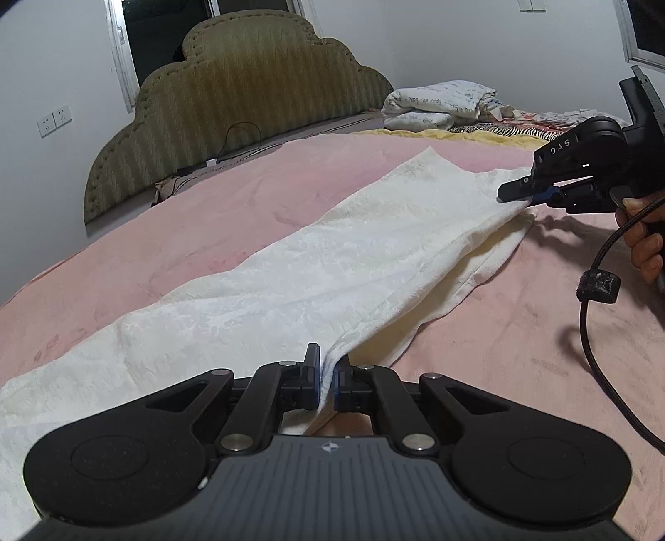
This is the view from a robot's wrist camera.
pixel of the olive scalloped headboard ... (x=232, y=112)
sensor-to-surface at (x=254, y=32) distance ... 132.3 centimetres
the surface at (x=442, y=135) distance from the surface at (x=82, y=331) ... 87.2 centimetres
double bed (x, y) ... (x=519, y=333)
